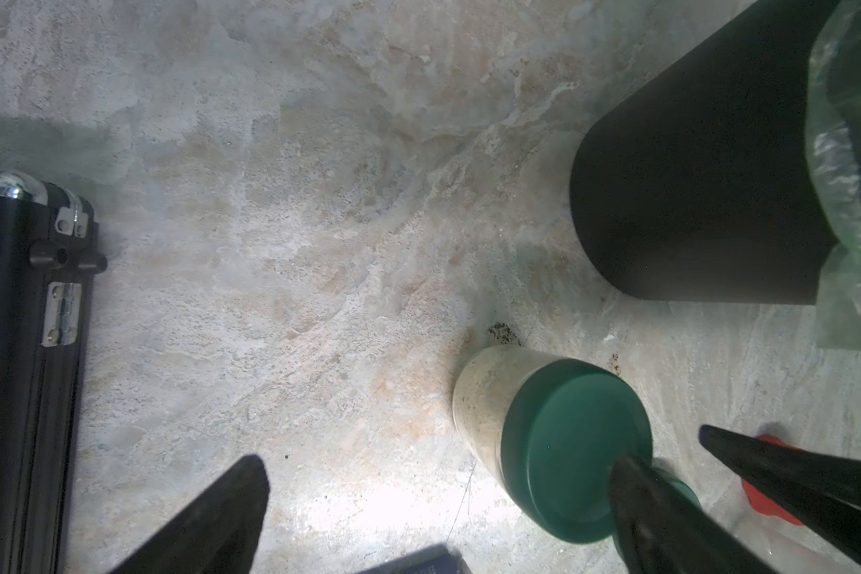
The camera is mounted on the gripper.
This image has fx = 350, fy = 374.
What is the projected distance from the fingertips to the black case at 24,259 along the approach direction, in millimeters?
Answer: 91 mm
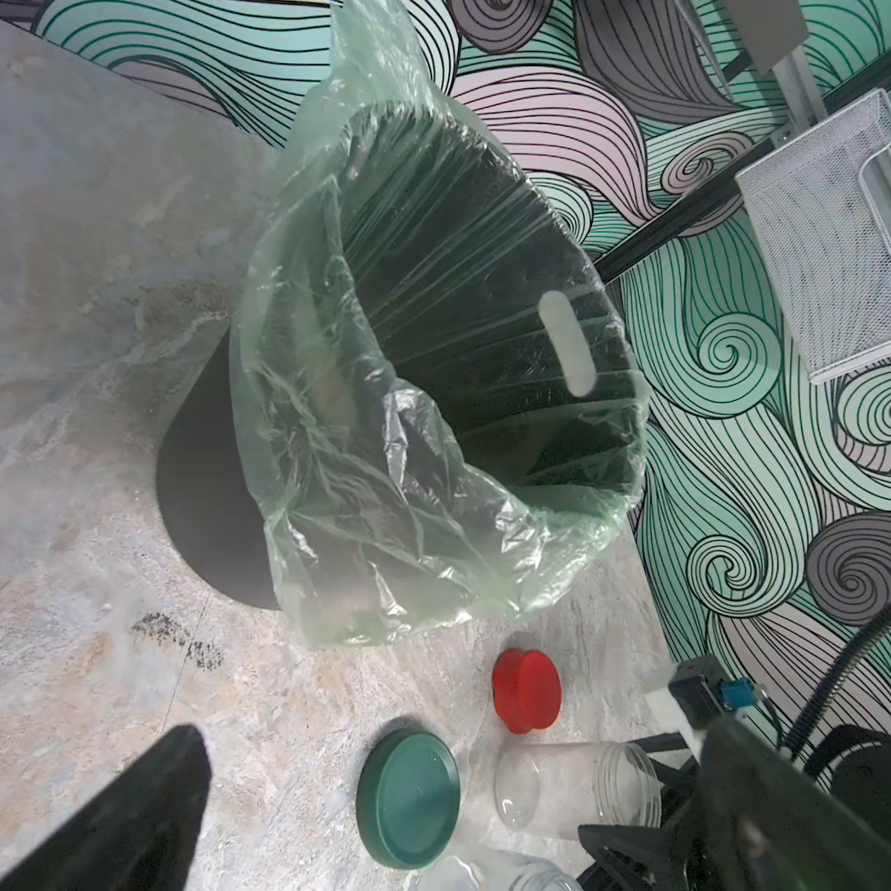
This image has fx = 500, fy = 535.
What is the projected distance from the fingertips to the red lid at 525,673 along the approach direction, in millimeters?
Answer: 266 mm
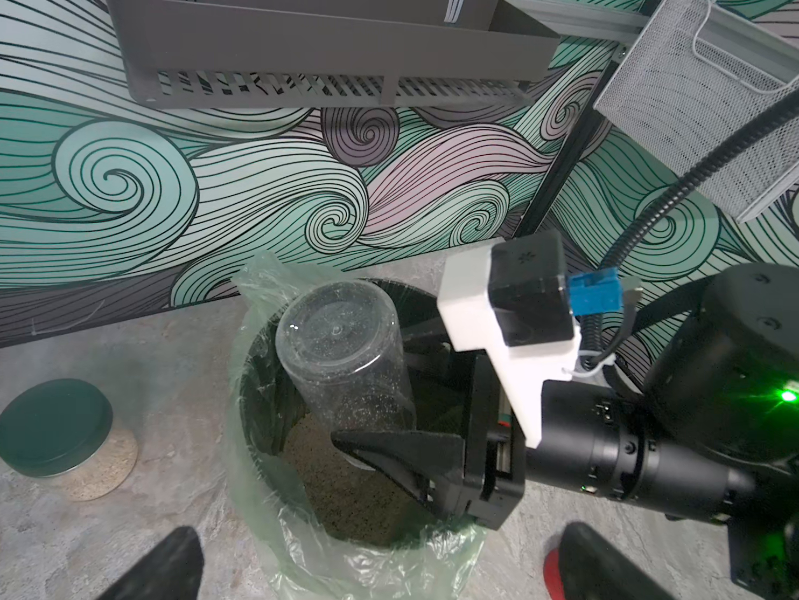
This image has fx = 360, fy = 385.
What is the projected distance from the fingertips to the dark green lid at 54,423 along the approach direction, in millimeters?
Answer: 195 mm
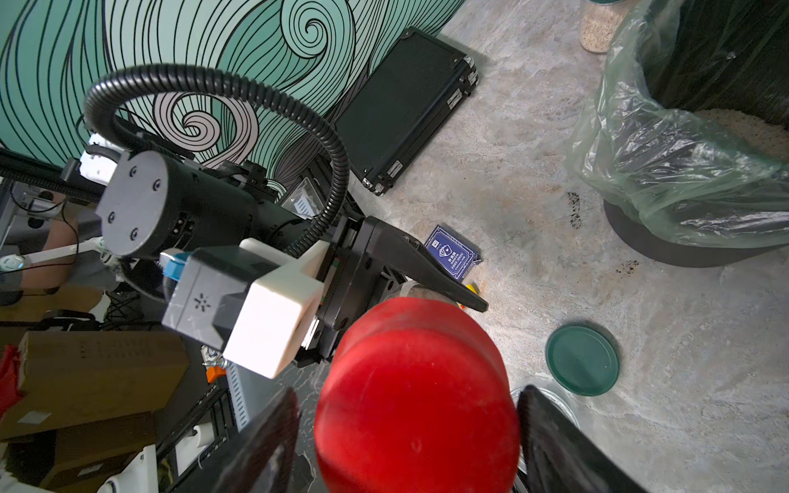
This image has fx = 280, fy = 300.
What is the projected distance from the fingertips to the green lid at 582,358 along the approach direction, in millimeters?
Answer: 199 mm
